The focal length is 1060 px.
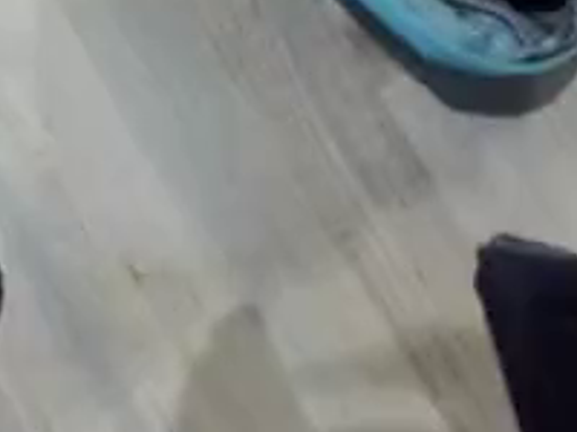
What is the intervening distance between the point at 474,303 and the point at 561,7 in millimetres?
114

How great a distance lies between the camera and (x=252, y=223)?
16.33 inches

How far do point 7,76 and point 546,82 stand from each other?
0.705 ft

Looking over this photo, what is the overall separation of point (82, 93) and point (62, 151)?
2.5cm

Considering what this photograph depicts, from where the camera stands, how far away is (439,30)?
330 mm

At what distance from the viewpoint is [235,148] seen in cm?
41.7

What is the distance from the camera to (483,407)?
0.40 m

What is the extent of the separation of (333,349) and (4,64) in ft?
0.58

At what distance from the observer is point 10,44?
1.410 ft

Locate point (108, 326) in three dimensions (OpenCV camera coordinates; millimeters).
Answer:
(-72, 44, 420)

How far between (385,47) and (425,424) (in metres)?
0.15

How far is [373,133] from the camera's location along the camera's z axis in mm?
411

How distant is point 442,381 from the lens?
1.325ft

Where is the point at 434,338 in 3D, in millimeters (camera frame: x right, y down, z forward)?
(55, 46, 405)

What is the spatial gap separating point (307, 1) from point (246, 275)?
0.363 ft

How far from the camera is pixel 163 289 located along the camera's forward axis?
41.8cm

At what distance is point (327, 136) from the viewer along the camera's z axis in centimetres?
41.3

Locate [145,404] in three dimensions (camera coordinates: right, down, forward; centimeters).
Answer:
(-5.7, 7.5, 41.7)
